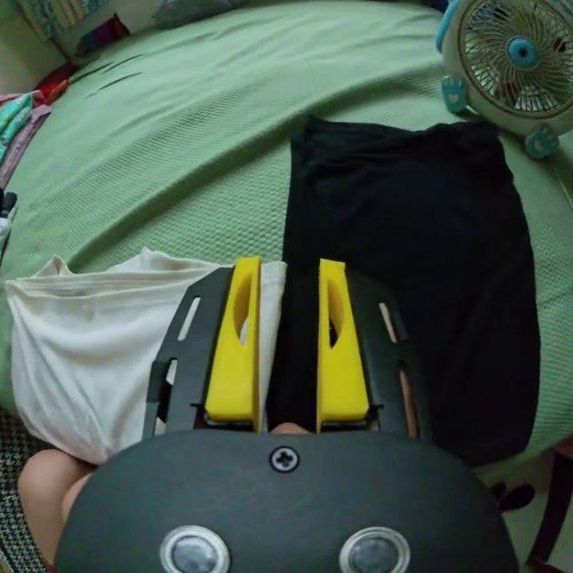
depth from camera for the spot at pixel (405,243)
0.247 meters from the camera.
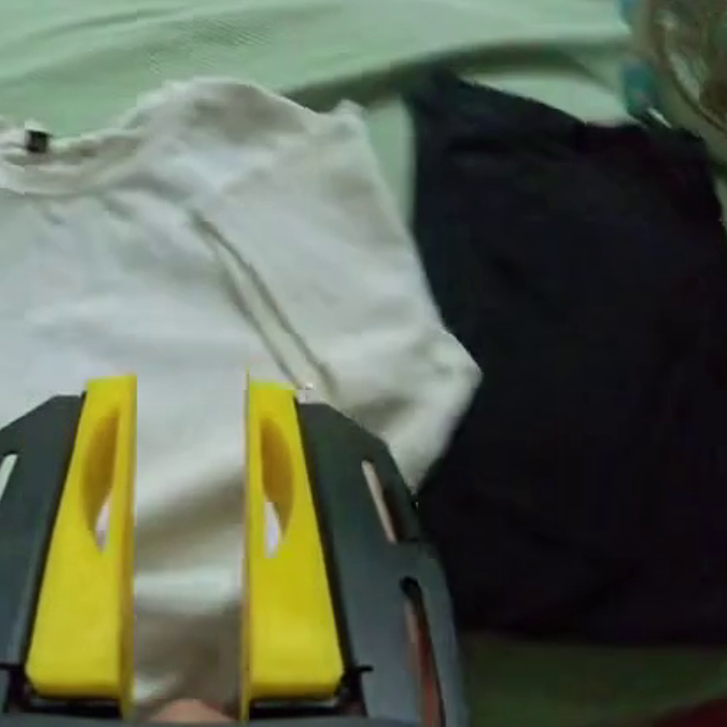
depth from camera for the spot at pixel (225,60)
0.429 meters from the camera.
